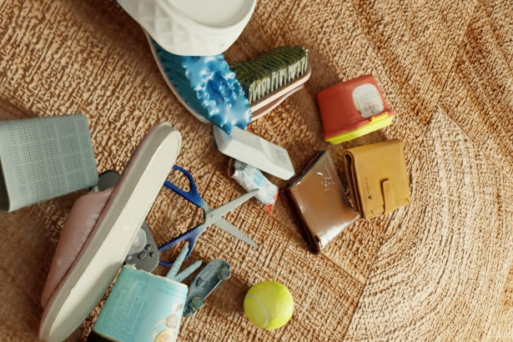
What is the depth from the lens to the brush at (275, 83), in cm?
100.6
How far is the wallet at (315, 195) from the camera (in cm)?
108.7
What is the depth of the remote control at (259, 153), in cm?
100.1
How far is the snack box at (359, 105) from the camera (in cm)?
108.6
